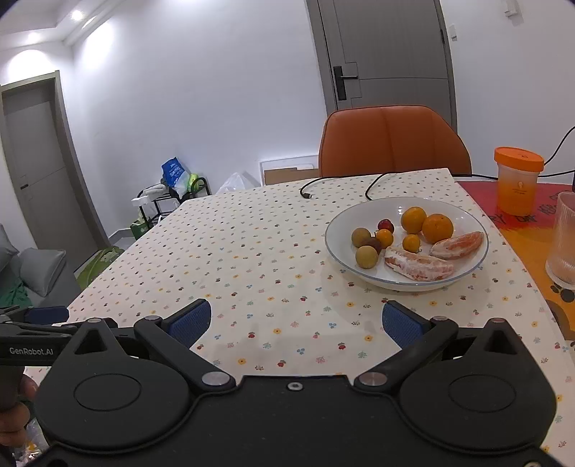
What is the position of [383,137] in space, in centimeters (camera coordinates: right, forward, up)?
(26.3, 74.1, 30.6)

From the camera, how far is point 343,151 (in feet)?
2.309

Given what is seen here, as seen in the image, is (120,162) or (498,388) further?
(120,162)

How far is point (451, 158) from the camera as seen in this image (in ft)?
2.249

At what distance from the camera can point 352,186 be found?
1.868ft

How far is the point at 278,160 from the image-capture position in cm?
184.5

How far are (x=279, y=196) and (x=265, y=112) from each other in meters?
1.351

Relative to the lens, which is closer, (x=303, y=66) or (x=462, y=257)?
(x=462, y=257)

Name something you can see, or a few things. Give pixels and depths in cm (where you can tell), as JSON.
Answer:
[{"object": "orange chair", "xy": [392, 140], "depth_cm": 74.7}, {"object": "white bowl", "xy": [338, 223], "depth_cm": 36.2}, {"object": "ribbed glass", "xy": [564, 241]}, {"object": "black cable", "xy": [340, 176]}, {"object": "orange-lidded jar", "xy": [518, 181], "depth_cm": 33.1}]

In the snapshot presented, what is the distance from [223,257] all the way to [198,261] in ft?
0.145

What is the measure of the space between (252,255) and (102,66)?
264.8 centimetres

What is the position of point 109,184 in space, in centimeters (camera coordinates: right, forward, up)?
(-191.0, 223.1, 55.7)

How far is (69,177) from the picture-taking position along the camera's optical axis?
6.467 ft

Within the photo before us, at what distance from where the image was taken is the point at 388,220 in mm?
358

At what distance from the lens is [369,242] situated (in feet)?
1.063

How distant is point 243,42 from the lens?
4.759ft

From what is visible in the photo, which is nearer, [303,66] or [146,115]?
[303,66]

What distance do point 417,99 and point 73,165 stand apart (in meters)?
3.034
